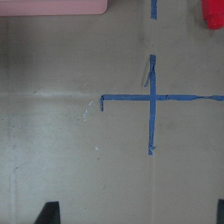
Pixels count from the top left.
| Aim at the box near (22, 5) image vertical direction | up |
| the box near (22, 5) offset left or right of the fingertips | 15 centimeters to the left |
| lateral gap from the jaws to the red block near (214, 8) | 14 centimeters to the right |
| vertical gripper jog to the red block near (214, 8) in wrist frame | 20 centimeters up |
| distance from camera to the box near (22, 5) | 37 centimeters |
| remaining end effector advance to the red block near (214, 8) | 27 centimeters |
